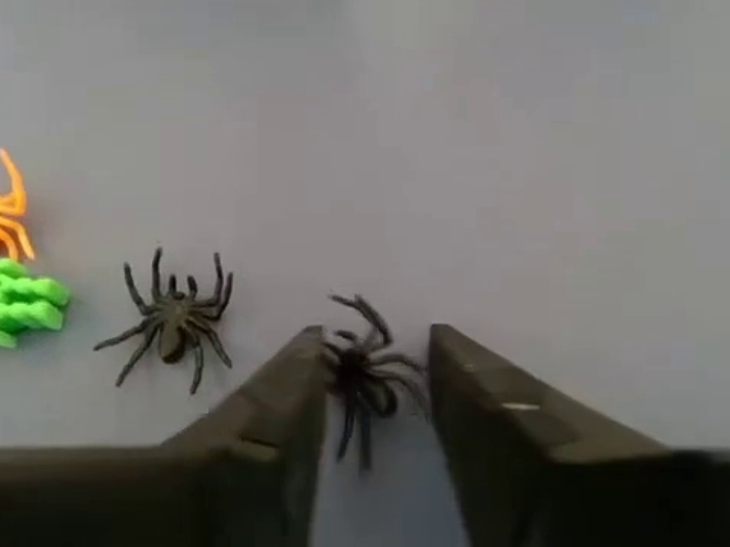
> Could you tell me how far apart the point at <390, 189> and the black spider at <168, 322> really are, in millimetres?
About 65 mm
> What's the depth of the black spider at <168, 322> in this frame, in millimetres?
About 112 mm
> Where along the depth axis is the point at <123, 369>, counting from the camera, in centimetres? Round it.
About 11 cm
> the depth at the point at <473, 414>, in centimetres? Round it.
About 8 cm
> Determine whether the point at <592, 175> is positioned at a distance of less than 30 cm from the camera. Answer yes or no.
Yes
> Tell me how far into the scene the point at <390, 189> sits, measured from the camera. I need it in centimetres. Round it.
About 13 cm
